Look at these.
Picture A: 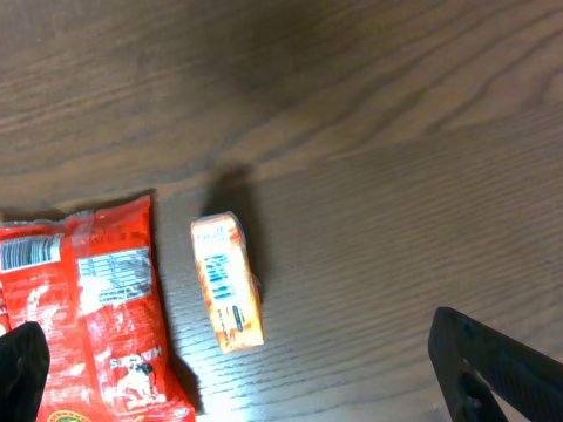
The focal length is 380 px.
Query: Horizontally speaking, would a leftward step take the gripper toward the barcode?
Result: Yes.
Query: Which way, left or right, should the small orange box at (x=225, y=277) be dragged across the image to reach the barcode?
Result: left
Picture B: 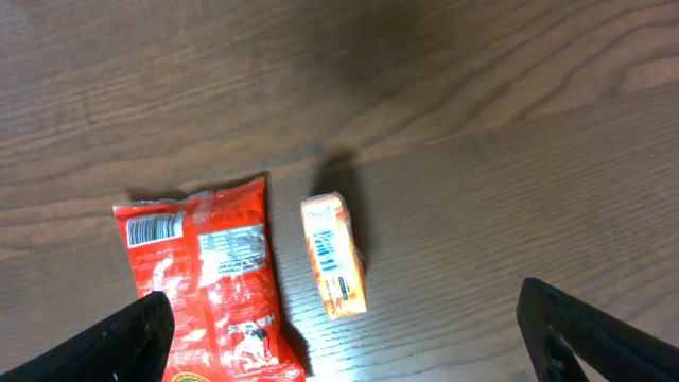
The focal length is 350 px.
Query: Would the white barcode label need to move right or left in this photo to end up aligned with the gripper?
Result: right
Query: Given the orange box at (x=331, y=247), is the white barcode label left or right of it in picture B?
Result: left
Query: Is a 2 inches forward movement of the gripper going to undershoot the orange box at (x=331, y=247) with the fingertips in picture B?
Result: Yes.
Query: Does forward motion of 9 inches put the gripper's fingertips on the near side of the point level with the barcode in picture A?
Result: No.
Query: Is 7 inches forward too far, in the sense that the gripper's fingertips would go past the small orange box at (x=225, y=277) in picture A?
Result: Yes.
